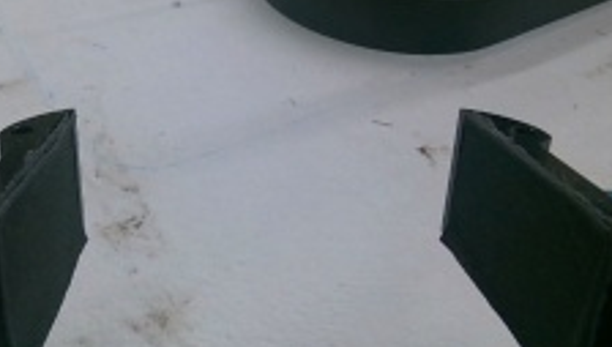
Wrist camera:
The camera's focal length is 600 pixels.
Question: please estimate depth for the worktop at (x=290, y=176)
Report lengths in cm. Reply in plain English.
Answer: The depth is 22.2 centimeters.

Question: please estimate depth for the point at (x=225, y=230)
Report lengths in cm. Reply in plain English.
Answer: The depth is 19.7 centimeters.

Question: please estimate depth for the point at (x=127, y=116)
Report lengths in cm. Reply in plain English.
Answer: The depth is 23.4 centimeters.

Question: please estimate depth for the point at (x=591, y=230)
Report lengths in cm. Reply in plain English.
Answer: The depth is 7.7 centimeters.

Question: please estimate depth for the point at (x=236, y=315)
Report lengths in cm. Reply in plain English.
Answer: The depth is 17.4 centimeters.

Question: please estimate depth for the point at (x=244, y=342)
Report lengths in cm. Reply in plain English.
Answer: The depth is 16.8 centimeters.

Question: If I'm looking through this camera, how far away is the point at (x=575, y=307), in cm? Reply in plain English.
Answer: It's roughly 8.1 centimeters from the lens.

